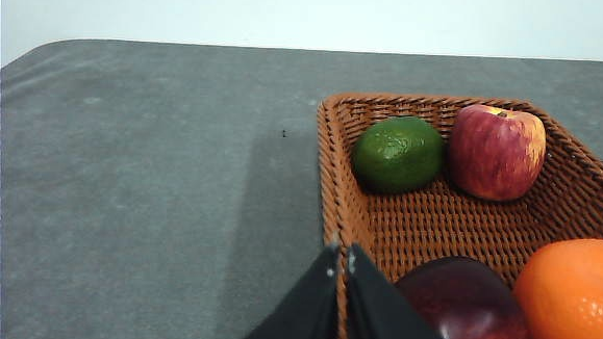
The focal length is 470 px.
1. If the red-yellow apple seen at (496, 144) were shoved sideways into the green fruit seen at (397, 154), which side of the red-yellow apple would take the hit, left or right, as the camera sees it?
left
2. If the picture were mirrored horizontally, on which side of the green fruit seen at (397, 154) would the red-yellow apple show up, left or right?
left
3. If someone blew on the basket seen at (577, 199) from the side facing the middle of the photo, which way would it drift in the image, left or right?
right
